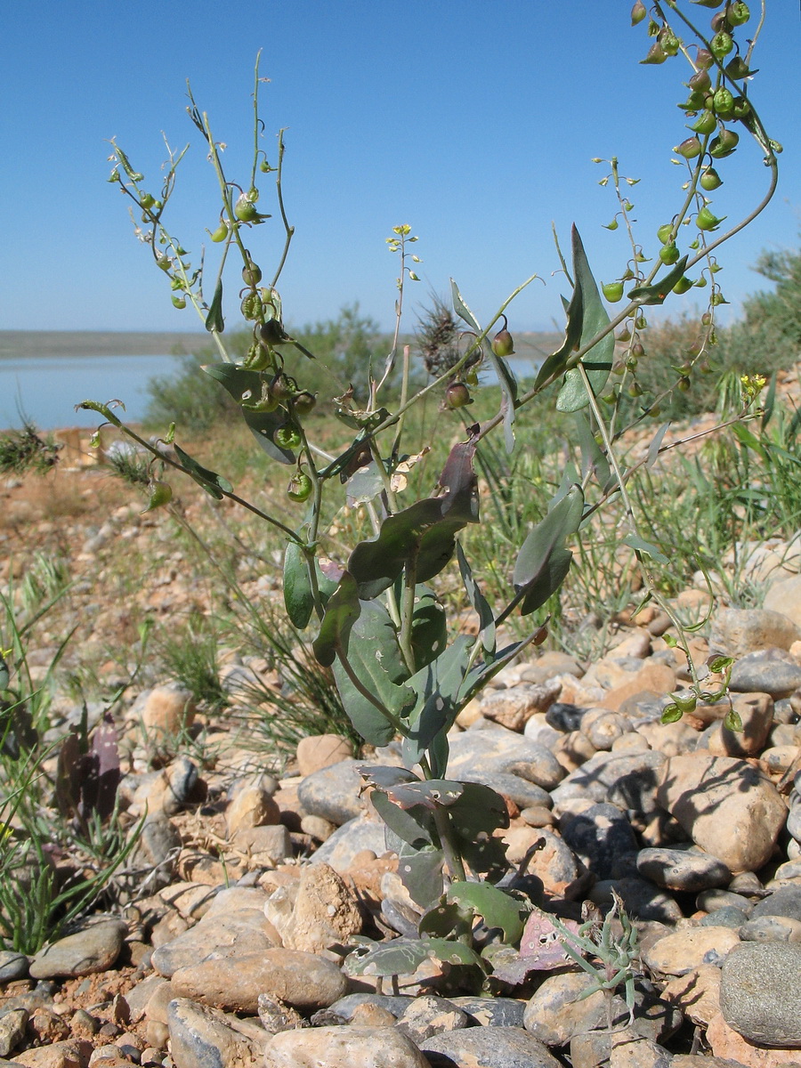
Operator: What's the biggest dimension of the pebble located at (262,977) in meters? Digits only.
Robot: 0.063
Operator: Estimate the actual length of the dark gray rock located at (81,950). Measure in meters. Digits only.
Robot: 0.043
Operator: Depth to the large rock located at (724,807), please. Measure in meters. Digits only.
Robot: 0.517
